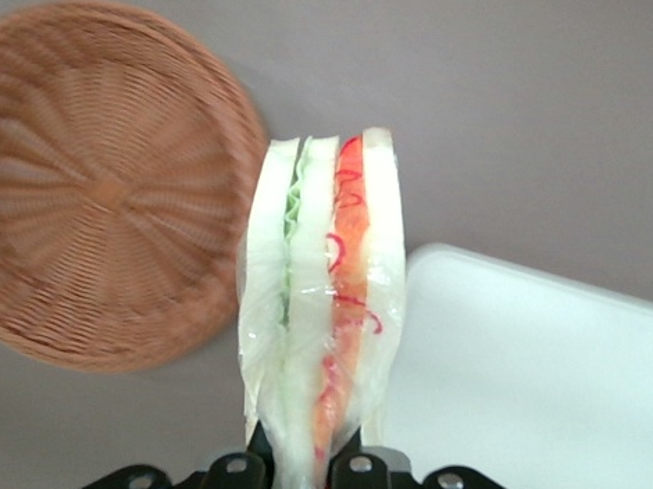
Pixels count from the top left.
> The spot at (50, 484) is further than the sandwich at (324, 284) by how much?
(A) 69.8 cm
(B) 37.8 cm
B
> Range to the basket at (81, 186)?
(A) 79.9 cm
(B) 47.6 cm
B
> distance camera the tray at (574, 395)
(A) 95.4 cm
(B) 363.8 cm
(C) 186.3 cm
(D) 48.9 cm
D
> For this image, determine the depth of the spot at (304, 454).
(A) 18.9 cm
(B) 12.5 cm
B
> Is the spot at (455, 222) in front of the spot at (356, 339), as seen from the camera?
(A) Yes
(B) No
B
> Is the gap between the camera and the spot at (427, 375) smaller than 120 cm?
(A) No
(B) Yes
B
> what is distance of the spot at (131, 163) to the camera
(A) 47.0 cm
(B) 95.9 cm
A
